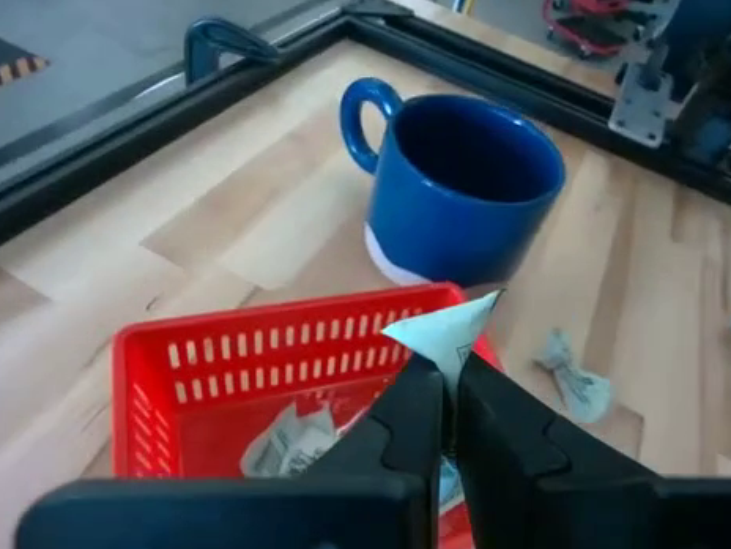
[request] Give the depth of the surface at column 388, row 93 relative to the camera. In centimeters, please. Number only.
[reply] 31.8
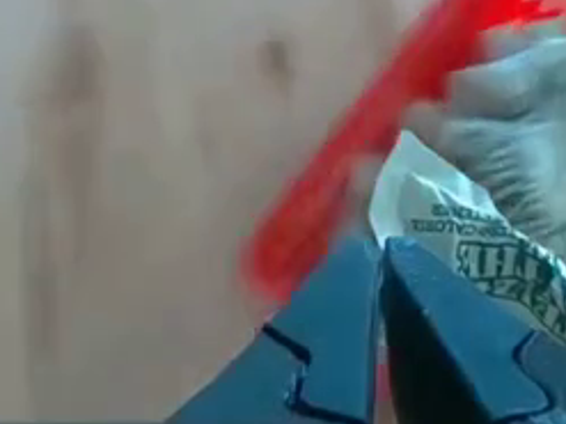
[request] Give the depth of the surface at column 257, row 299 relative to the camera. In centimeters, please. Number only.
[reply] 22.3
